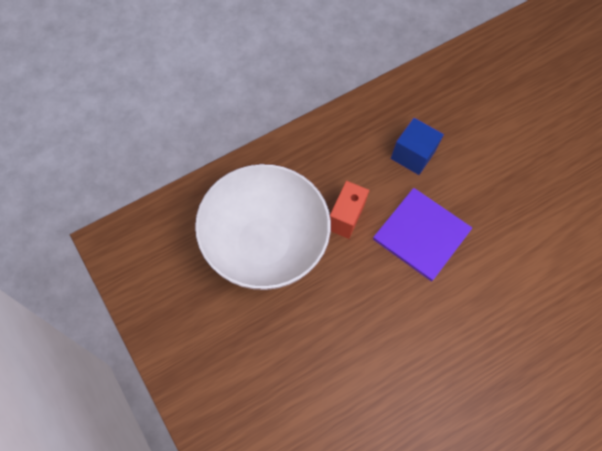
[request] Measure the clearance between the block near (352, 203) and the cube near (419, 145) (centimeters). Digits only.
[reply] 9.1
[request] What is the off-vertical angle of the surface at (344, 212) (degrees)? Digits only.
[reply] 90
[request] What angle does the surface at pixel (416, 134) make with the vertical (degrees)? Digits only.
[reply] 90
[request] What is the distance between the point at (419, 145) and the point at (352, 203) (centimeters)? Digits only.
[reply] 14.1
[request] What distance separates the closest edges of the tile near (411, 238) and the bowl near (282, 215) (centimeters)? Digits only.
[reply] 8.3
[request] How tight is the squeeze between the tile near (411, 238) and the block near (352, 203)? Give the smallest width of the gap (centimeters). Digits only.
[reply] 3.2
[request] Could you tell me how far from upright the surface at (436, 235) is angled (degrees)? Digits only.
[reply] 90
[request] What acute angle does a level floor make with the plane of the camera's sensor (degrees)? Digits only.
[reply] 23
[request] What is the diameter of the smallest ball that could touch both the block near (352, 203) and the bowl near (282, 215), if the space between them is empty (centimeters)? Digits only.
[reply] 0.7
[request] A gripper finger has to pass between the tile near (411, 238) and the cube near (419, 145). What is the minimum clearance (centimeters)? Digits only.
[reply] 2.9
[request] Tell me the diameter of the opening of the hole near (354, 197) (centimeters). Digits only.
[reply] 1.2
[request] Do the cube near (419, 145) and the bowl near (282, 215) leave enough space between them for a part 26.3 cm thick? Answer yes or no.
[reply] no
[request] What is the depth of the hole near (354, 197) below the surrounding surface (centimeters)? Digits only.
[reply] 1.5
